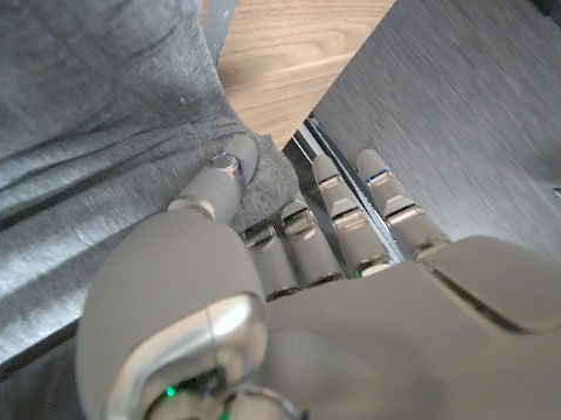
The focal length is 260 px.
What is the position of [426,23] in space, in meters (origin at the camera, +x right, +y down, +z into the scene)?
(0.670, -0.797, 1.328)

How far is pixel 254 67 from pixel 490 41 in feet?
4.87

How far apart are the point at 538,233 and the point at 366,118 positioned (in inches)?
37.42

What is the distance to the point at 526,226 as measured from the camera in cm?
135.3

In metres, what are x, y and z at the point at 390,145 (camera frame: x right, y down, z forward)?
(0.620, -0.336, 1.570)

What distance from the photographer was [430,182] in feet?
5.01

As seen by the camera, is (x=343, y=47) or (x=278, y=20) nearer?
(x=278, y=20)

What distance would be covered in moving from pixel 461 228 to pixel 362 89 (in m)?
0.88

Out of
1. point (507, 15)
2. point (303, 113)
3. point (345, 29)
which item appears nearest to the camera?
point (345, 29)

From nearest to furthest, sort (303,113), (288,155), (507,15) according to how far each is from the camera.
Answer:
(303,113), (288,155), (507,15)

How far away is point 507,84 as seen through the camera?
4.101 feet

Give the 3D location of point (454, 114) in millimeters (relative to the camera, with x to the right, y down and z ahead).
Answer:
(842, -425, 1389)

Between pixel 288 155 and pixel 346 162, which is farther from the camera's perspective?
pixel 346 162

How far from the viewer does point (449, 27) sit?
1.29m

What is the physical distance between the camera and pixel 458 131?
1.40 metres

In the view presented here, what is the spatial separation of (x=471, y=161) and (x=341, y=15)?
1.48 metres

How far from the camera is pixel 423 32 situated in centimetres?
134.1

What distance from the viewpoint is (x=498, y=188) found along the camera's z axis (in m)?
1.37

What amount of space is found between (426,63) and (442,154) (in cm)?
42.4

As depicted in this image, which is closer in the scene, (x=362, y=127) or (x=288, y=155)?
(x=288, y=155)

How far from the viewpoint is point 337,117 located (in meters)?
1.63

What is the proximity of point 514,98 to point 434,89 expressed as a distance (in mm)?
309

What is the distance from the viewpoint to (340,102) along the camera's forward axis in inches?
62.74
